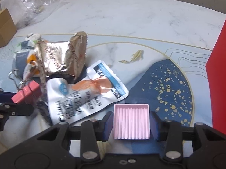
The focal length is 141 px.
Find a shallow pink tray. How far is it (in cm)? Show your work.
Location: (131, 121)
Edges: (131, 139), (131, 103)
Size in the image = 139 − 103 = 36 px
Actual size ≈ 3.9 cm
Distance = focal length × actual size ÷ size in the image = 141 × 3.9 ÷ 36 = 15.3 cm
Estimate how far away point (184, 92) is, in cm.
21.0
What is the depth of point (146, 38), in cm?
29.5
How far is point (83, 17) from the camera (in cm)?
36.9
